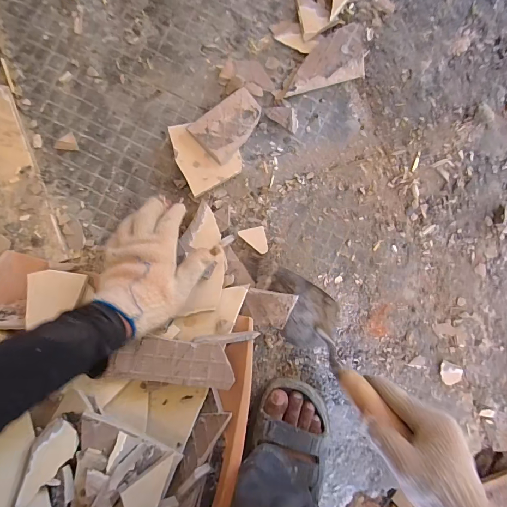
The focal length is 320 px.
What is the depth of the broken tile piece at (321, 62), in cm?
48.7
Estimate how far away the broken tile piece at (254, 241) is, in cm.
48.1
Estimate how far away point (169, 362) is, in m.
0.40
